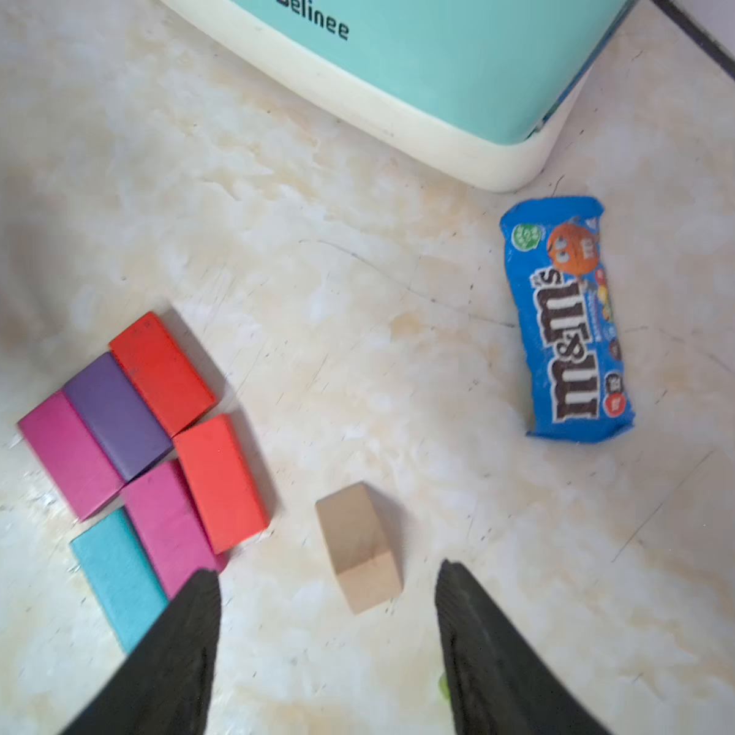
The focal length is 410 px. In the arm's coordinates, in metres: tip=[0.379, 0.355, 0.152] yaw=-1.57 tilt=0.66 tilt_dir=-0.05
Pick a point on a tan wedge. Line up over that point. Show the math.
Tan wedge: pixel (361, 547)
Going straight down, the gripper lands at: (318, 503)
Error right in the picture: about 0.021 m
Error up in the picture: about -0.016 m
Picture right, in the arm's axes = (cos(yaw), sin(yaw)) = (cos(-1.57), sin(-1.57)) = (0.001, -1.000)
Picture up, in the arm's axes = (-sin(yaw), cos(yaw)) = (1.000, 0.001)
Move = error right * picture right + error up * picture up = 0.021 * (0.001, -1.000) + (-0.016) * (1.000, 0.001) = (-0.016, -0.021) m
New position = tip + move = (0.379, 0.355) + (-0.016, -0.021) = (0.363, 0.334) m
Distance to move = sqrt((-0.016)^2 + (-0.021)^2) = 0.026 m
Already lined up (within 0.02 m)? 0.026 >= 0.02, so no
